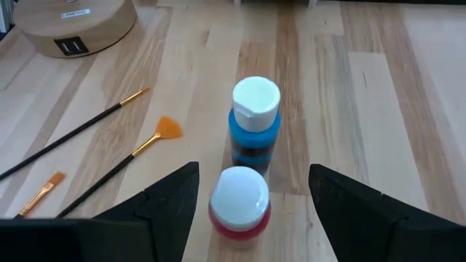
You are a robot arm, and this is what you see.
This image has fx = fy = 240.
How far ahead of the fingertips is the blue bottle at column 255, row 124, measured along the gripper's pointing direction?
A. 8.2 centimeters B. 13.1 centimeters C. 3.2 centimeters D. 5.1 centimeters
C.
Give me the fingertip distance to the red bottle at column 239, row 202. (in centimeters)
1.6 centimeters
